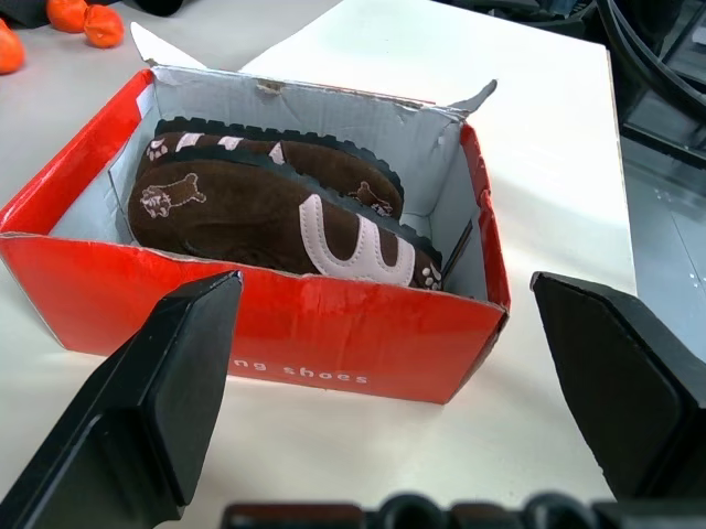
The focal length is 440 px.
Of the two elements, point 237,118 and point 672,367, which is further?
point 237,118

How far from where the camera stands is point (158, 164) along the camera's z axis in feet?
0.68

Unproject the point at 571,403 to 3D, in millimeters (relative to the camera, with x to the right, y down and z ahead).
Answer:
(44, 28, 87)

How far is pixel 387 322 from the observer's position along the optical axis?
172 millimetres

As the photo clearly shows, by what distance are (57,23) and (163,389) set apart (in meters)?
0.52

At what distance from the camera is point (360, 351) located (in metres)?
0.19

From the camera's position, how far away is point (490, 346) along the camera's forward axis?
0.586ft

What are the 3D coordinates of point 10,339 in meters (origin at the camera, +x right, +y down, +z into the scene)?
(-0.163, 0.035, 0.203)

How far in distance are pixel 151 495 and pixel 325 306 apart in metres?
0.11

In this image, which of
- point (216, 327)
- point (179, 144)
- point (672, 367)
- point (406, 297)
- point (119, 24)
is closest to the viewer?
point (672, 367)

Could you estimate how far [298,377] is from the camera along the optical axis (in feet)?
0.69

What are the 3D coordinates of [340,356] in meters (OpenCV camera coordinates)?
(-0.006, 0.040, 0.193)

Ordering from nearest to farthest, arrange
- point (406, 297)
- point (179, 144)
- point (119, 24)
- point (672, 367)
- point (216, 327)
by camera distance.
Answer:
point (672, 367) → point (216, 327) → point (406, 297) → point (179, 144) → point (119, 24)

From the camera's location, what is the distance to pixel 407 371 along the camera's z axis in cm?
19.7

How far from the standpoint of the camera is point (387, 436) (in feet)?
0.67

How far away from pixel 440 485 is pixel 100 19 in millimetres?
483

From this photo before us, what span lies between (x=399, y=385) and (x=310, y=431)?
0.154 ft

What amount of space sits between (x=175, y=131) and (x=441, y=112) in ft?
0.49

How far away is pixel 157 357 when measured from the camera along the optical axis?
6.5 cm

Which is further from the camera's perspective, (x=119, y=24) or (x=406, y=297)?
(x=119, y=24)

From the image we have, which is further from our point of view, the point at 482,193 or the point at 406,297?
the point at 482,193

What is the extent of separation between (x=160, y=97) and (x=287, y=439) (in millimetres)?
206

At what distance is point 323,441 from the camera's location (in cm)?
19.9
